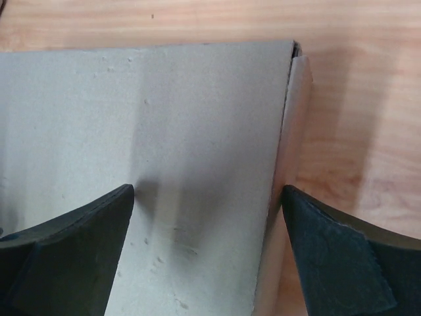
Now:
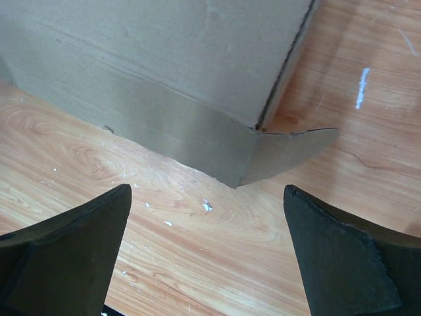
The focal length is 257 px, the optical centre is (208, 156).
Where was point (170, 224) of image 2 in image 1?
out of view
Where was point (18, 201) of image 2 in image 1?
out of view
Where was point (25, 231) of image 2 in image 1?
on the gripper
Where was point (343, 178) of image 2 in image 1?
out of view
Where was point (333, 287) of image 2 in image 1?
on the gripper
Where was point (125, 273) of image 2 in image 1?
out of view
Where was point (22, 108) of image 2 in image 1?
hidden
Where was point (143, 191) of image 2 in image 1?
out of view
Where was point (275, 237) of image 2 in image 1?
out of view
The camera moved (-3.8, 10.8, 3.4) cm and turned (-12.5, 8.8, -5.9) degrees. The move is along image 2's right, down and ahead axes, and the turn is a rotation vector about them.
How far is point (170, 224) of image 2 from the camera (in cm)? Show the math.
Same point in image 1: out of view, so can't triangulate
Estimated depth ~ 23.7 cm
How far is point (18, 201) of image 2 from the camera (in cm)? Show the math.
Same point in image 1: out of view, so can't triangulate
Estimated depth ~ 29.1 cm
